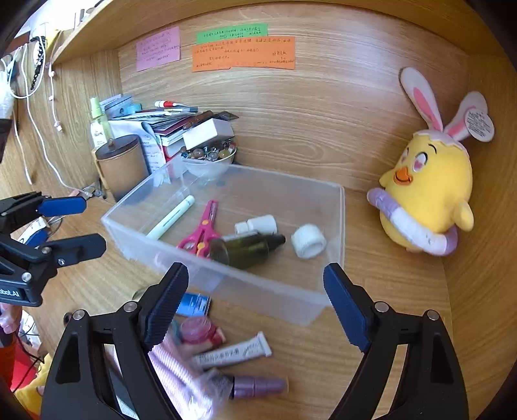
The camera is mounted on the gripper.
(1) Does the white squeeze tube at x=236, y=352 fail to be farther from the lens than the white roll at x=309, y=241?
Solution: yes
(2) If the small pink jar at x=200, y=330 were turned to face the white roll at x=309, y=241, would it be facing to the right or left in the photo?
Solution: right
